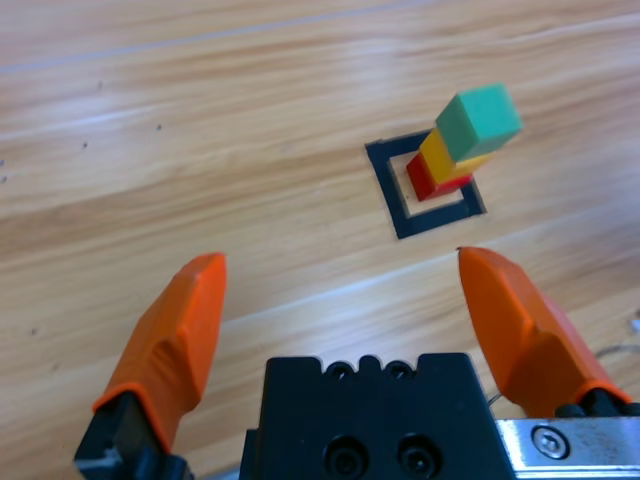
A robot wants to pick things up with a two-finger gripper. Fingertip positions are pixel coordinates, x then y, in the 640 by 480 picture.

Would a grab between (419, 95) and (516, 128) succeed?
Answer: Yes

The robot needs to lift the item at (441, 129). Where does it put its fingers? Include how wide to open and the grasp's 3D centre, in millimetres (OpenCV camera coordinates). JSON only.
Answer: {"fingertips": [[421, 117], [513, 150]], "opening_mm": 81, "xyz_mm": [119, -87, 314]}

